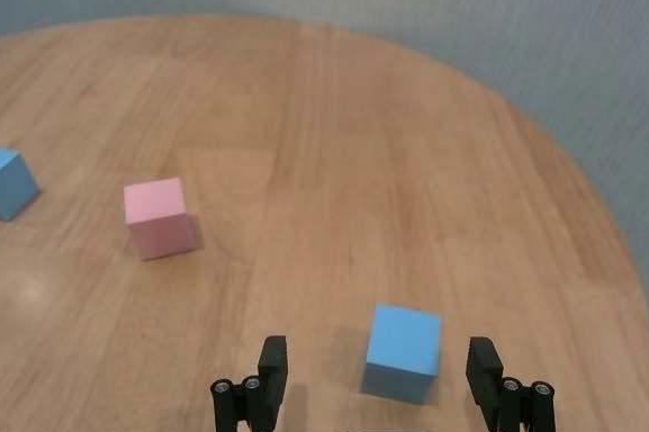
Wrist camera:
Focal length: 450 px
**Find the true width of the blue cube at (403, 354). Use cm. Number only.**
3

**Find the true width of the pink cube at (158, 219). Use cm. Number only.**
3

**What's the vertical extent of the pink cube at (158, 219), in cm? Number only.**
3

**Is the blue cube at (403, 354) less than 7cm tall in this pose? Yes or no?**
Yes.

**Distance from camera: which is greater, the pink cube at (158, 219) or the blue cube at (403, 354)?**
pink cube

